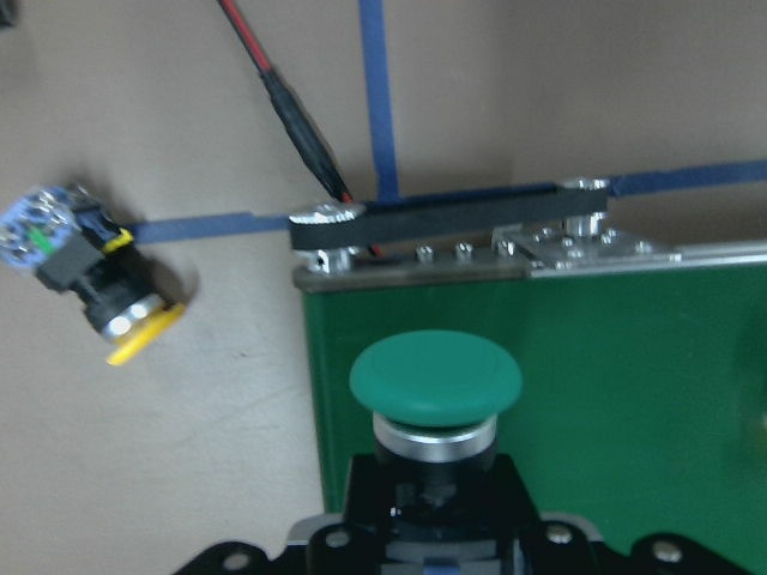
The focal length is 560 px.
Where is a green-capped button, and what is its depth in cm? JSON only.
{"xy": [433, 377], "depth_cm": 14.2}
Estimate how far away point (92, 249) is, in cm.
22.5
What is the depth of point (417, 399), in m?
0.134
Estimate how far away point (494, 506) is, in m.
0.135
